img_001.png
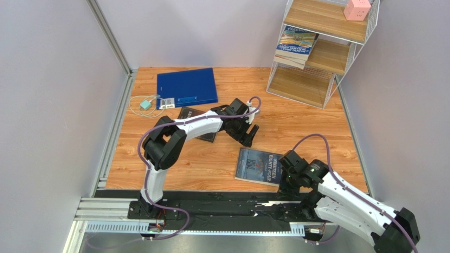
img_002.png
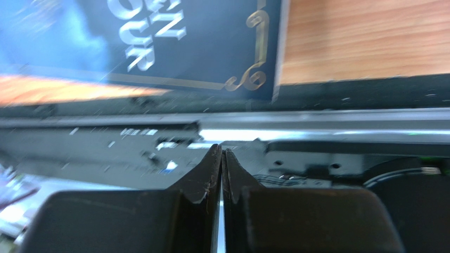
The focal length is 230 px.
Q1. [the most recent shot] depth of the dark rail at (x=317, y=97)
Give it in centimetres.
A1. 14.6 centimeters

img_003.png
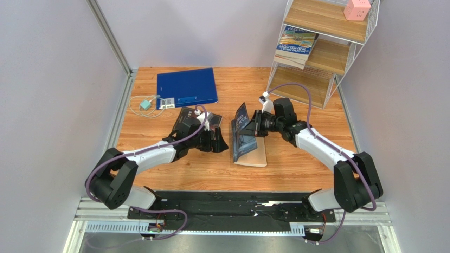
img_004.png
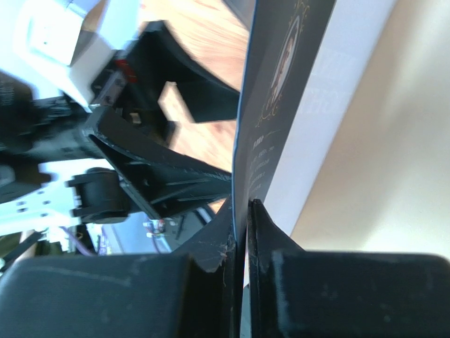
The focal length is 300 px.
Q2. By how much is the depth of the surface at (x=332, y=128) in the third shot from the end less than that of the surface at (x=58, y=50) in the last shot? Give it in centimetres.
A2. 3.2 centimeters

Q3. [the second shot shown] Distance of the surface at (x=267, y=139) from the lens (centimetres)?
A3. 17.5 centimeters

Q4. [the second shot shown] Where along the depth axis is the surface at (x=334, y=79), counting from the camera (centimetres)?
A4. 12.5 centimeters

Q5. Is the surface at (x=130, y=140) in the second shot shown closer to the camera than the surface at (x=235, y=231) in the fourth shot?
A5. nope

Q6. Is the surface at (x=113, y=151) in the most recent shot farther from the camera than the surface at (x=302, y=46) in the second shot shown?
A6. yep

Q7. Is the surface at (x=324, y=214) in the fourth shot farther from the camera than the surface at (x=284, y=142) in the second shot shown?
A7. yep

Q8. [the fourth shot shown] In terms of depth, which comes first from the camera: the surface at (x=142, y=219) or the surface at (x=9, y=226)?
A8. the surface at (x=9, y=226)

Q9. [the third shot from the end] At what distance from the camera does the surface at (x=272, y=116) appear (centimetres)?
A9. 16.9 centimeters

